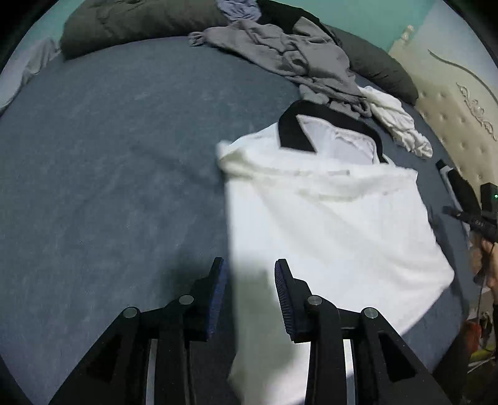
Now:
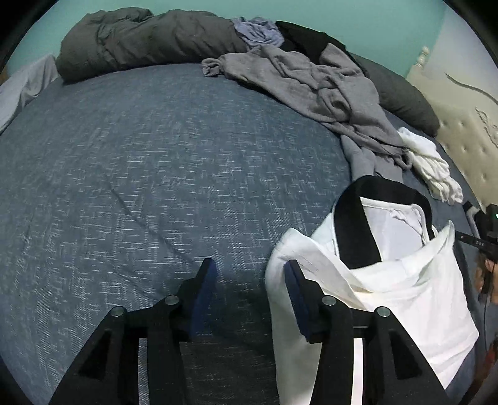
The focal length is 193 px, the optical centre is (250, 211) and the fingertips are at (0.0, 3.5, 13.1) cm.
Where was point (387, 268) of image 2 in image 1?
[323, 157]
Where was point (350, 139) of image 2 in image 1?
[307, 87]
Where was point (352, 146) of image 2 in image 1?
[307, 91]
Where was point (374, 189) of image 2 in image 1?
[313, 111]
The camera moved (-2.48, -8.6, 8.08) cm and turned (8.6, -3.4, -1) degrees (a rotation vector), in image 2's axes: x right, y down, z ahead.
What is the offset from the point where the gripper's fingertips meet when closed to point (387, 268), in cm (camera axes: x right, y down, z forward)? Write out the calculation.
In image 1: (323, 157)
Lens distortion: too large to triangulate
Estimated depth ≈ 14.9 cm
Right of the camera ≈ 13.6 cm
Down from the camera ≈ 5.6 cm
From the fingertips = (right, down, depth) - fingertips = (13.6, 5.6, 14.9) - (0.0, 3.5, 13.1) = (13.6, 2.1, 1.8) cm
If I closed now, would that point be between the fingertips? no
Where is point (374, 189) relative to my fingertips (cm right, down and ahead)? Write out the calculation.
In image 1: (313, 111)
Lens distortion: too large to triangulate
Estimated depth ≈ 20.7 cm
Right of the camera ≈ 15.9 cm
Down from the camera ≈ -2.8 cm
From the fingertips = (right, down, depth) - fingertips = (15.9, -2.8, 20.7) - (0.0, 3.5, 13.1) = (15.9, -6.3, 7.6) cm
If I closed now, would that point be between the fingertips? no
